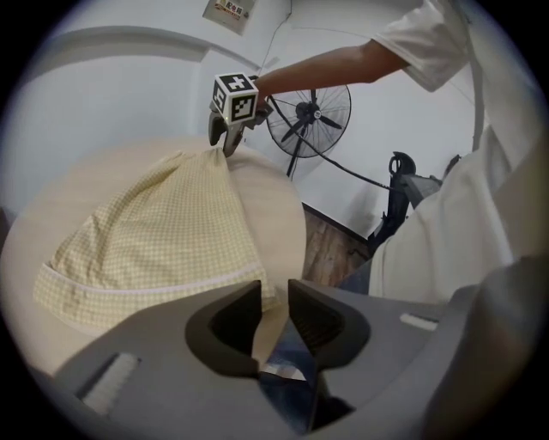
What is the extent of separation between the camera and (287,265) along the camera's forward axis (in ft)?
0.537

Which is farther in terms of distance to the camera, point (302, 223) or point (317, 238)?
point (317, 238)

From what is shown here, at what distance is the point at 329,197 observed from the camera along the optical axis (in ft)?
4.635

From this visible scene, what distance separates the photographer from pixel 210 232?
15.7 cm

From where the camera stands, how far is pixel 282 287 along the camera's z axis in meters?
0.140

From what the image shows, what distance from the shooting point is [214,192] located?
0.702 ft

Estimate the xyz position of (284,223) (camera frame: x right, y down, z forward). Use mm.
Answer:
(11, 9, 221)

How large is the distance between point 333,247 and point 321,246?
0.496 ft

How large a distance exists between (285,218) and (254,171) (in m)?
0.188

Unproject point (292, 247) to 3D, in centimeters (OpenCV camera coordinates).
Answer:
(2.1, 4.3, 18.9)

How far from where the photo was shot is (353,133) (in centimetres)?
99.5

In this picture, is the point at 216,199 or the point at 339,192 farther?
the point at 339,192

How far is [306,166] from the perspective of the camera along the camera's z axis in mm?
1343

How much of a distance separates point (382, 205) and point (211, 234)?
1606 mm

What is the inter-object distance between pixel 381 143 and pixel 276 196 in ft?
4.388

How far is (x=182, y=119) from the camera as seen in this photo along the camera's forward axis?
0.806m
